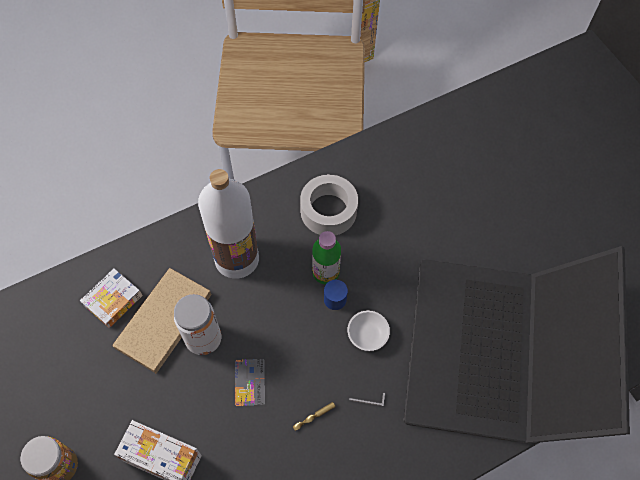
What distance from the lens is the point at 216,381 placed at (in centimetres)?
136.0

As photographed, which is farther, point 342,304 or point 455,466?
point 342,304

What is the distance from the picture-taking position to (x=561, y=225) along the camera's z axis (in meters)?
1.508

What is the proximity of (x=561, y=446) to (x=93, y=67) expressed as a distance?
6.970ft

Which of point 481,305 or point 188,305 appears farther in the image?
point 481,305

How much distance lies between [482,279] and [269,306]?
41.6 centimetres

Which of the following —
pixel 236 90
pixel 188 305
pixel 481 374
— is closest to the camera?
pixel 188 305

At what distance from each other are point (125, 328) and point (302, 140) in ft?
3.077

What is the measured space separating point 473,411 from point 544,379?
13.9cm

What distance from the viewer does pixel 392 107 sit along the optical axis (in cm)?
275.7

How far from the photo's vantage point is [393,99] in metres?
2.773

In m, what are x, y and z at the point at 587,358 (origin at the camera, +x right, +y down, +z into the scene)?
(0.455, 0.202, 1.263)

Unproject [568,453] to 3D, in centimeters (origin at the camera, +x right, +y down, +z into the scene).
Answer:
(73.9, 63.5, 220.7)

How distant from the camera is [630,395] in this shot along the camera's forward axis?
228.6 centimetres

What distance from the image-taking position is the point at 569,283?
135.8 centimetres

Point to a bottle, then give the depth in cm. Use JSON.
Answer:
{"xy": [326, 258], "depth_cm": 134.8}

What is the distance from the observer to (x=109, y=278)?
1.420 meters

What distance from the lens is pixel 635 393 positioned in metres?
2.262
